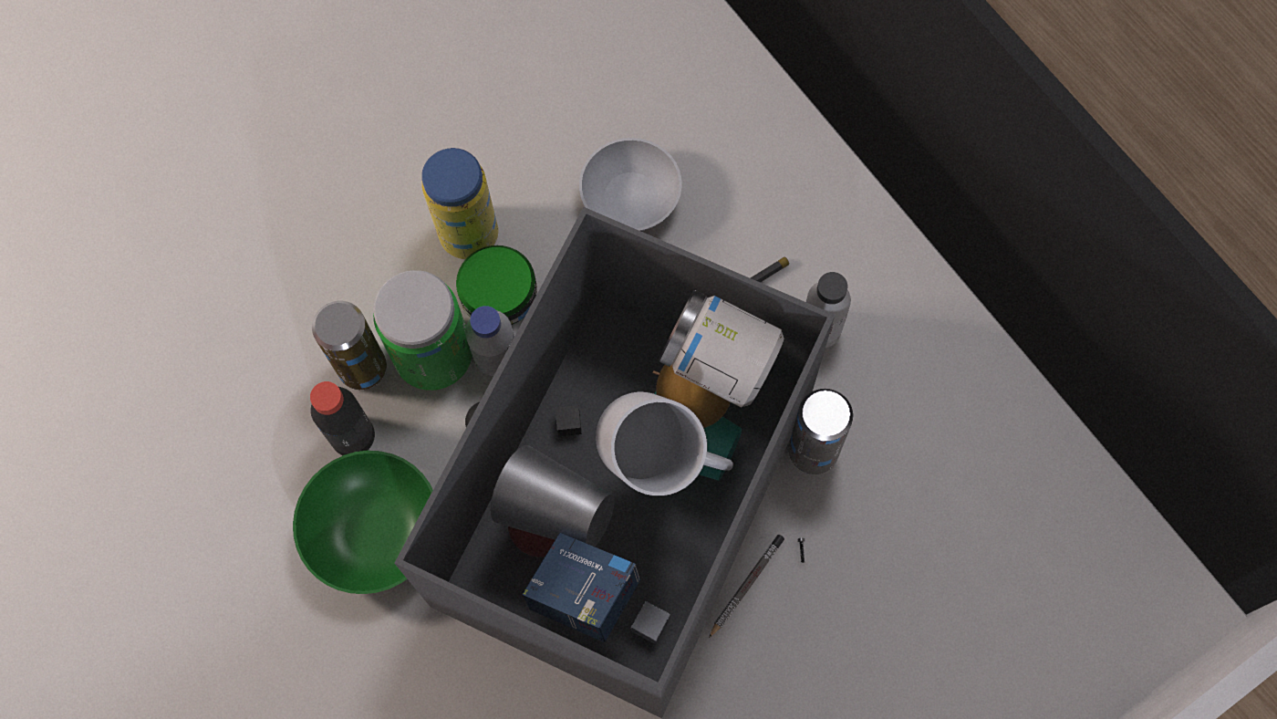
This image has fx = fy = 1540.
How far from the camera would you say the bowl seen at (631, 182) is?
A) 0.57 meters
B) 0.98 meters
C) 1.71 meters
C

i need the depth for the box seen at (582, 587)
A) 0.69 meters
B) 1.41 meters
B

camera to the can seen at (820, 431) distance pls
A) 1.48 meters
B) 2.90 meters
A

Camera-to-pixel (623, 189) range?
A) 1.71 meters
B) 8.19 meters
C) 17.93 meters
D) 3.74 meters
A

